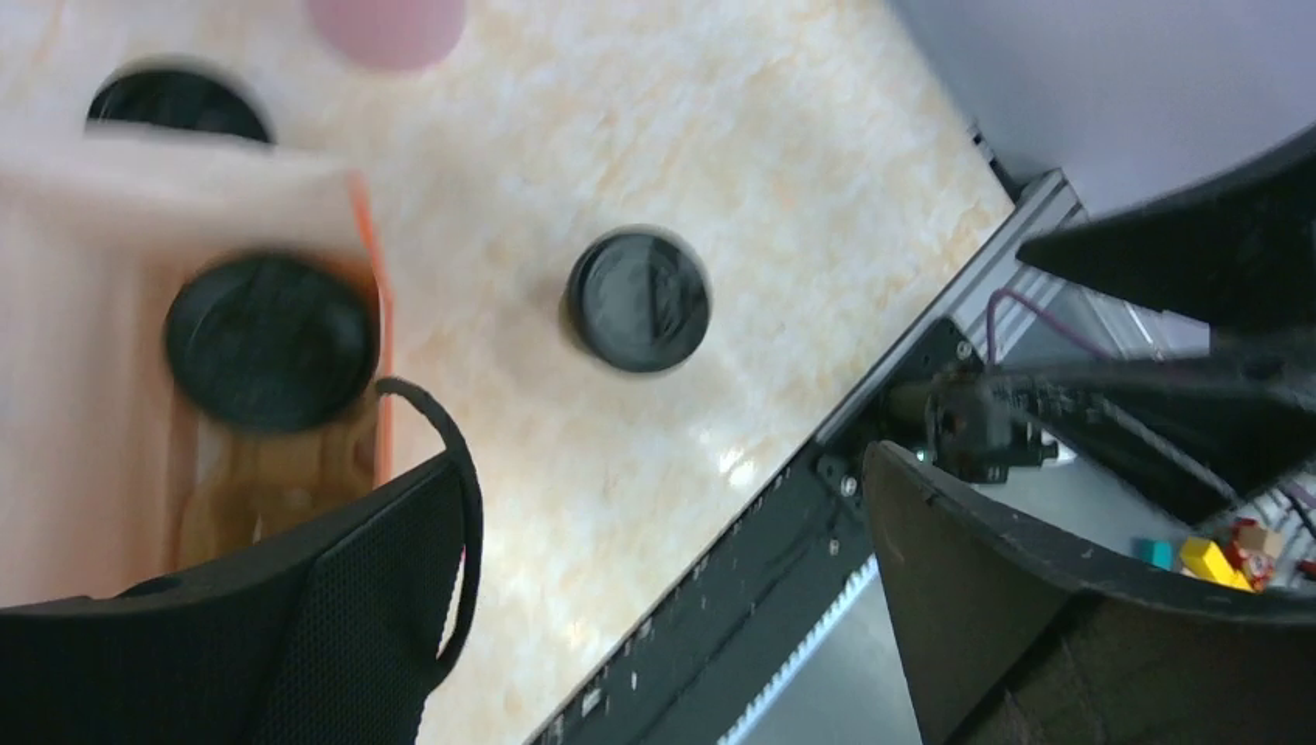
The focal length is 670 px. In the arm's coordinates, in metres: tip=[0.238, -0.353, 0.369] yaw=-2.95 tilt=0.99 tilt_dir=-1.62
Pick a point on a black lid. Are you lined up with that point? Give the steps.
Black lid: pixel (637, 287)
Spot straight below the gripper: (495, 436)
Error right in the image ≈ 0.066 m
Error up in the image ≈ 0.088 m
Image right, in the arm's axes = (cos(yaw), sin(yaw)) = (cos(-2.95), sin(-2.95)) = (-0.982, -0.190)
Image up, in the arm's axes = (-sin(yaw), cos(yaw)) = (0.190, -0.982)
Move = error right × image right + error up × image up = 0.066 × (-0.982, -0.190) + 0.088 × (0.190, -0.982) = (-0.048, -0.099) m
Target = tip + move = (0.238, -0.353) + (-0.048, -0.099) = (0.190, -0.452) m
Length of the move = √((-0.048)² + (-0.099)²) = 0.110 m
Lined up (within 0.02 m)? 0.110 ≥ 0.02, so no
